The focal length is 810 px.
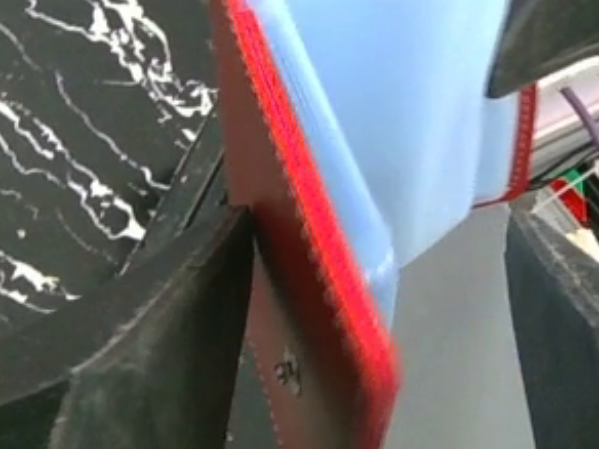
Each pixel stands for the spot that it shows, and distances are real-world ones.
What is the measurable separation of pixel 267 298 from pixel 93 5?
38.0 centimetres

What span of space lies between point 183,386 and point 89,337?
0.016 m

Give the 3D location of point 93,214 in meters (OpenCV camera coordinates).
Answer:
(-0.105, -0.006, 0.428)

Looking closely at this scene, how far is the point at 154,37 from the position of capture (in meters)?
0.511

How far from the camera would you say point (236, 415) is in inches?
17.68

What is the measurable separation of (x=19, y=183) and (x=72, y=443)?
1.168 feet

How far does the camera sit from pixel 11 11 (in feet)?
1.428

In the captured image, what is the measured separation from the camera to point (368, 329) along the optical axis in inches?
4.37

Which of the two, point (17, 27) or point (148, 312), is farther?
point (17, 27)

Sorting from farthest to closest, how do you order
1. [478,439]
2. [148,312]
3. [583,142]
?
[583,142] → [478,439] → [148,312]

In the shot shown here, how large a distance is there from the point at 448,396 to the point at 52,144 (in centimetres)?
34.5

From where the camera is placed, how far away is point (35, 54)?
437 mm

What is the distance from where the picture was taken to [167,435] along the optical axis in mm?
95

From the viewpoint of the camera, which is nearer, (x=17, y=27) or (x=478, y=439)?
(x=17, y=27)

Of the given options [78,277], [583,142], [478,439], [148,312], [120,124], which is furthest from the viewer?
[583,142]

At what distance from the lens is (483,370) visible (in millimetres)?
658

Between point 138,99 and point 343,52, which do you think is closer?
point 343,52

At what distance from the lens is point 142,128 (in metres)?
0.476

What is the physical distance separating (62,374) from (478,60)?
4.75 inches

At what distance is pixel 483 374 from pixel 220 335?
1.865ft

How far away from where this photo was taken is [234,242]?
0.132m

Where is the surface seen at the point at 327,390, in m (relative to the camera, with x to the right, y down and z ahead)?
(0.005, 0.025, 0.126)

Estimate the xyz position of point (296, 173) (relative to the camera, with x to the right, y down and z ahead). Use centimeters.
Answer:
(0.0, -0.8, 11.9)
